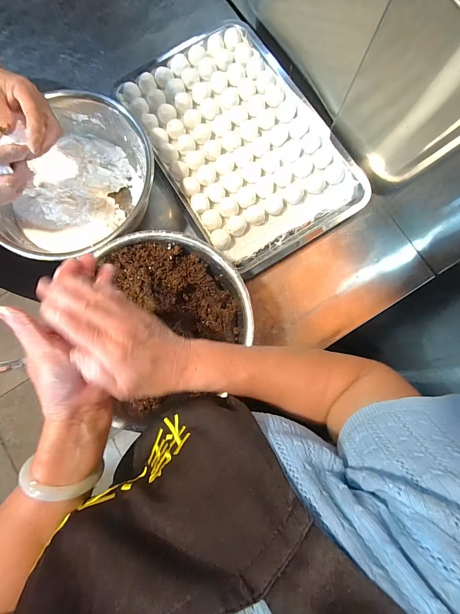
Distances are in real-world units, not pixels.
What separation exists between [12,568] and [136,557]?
14.1 centimetres

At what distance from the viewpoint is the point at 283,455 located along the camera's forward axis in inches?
7.41

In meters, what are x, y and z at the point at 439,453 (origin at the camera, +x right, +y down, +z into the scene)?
(0.123, 0.085, 0.170)

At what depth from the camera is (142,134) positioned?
41.1 cm

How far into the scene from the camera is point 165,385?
25.7 centimetres

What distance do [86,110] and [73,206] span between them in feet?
0.496

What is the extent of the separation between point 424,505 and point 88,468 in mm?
252

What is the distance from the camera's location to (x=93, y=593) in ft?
0.540

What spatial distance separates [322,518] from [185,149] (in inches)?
21.10

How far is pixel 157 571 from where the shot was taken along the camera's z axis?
0.164m

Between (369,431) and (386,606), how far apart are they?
10.2cm

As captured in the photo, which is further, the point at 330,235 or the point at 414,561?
the point at 330,235

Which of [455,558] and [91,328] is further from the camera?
[91,328]

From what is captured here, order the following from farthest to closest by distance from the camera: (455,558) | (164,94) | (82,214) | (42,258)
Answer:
(164,94), (82,214), (42,258), (455,558)

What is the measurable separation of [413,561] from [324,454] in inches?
2.74

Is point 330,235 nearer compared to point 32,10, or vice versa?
point 330,235

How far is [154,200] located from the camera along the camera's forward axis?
57.3 cm

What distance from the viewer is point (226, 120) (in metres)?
0.502

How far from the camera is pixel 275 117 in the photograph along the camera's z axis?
1.649 ft

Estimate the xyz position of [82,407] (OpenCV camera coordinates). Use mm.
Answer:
(-130, 88, 253)

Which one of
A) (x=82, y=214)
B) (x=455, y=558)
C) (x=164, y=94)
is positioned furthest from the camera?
(x=164, y=94)

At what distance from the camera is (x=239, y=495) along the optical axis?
0.176m

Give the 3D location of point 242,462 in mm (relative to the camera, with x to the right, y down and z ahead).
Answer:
(8, 104, 193)
